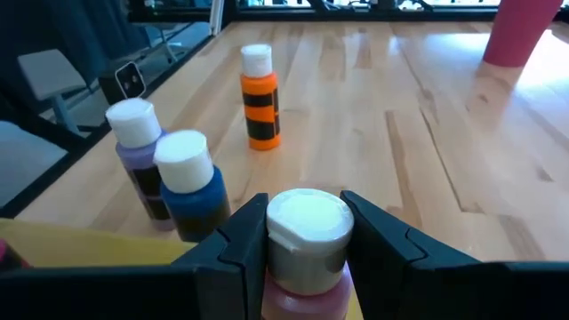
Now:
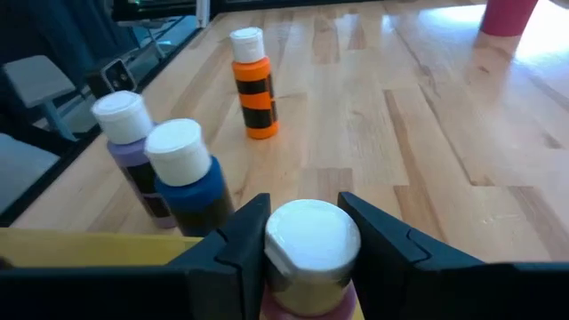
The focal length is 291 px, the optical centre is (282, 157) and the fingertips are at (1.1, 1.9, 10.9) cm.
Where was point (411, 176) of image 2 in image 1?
[404, 198]
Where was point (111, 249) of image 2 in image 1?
[114, 248]
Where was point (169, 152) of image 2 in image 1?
[176, 162]
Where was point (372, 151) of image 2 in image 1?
[369, 170]
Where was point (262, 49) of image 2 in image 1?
[270, 65]
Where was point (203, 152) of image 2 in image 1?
[207, 163]
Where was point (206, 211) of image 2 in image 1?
[206, 218]
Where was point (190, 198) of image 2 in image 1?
[192, 205]
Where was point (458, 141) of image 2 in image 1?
[452, 167]
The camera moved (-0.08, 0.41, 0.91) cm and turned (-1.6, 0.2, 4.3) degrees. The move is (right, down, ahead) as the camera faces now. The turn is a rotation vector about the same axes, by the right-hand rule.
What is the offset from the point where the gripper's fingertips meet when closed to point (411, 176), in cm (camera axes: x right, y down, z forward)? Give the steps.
In image 1: (404, 198)
Lens distortion: small
With the camera's turn undone = (404, 198) rotated by (1.6, -0.2, -4.3) degrees = (405, 181)
Shift in x = 405 - 411 = -6 px, too small to triangulate
Depth ≈ 23.2 cm
Right of the camera = (x - centre x) * depth / focal length = (411 - 282) * 23.2 / 291 = 10.3 cm
Down from the camera = (y - centre y) * depth / focal length = (176 - 157) * 23.2 / 291 = 1.5 cm
Offset = (right, down, depth) - fingertips = (10.3, 1.5, 23.2) - (1.1, 1.9, 10.9) = (9.2, -0.4, 12.3) cm
Would closing now pinch that exact spot? no
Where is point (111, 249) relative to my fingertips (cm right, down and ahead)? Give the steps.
In image 1: (114, 248)
Lens distortion: small
With the camera's turn undone = (114, 248) rotated by (1.6, -0.2, -4.3) degrees = (121, 252)
Shift in x = 121 - 111 = 10 px
Pixels from centre = 121 - 282 = -161 px
Depth = (focal length * move right - pixels from centre * move ahead) / shift = (291 * (-0.08) - (-161) * 0.91) / 10 = (-23.28 - (-146.51)) / 10 = 123.23 / 10 = 12.3 cm
Right of the camera = (x - centre x) * depth / focal length = (111 - 282) * 12.3 / 291 = -7.2 cm
Down from the camera = (y - centre y) * depth / focal length = (249 - 157) * 12.3 / 291 = 3.9 cm
Offset = (right, down, depth) - fingertips = (-7.2, 3.9, 12.3) - (1.1, 1.9, 10.9) = (-8.3, 2.0, 1.4) cm
Would closing now pinch that exact spot? no
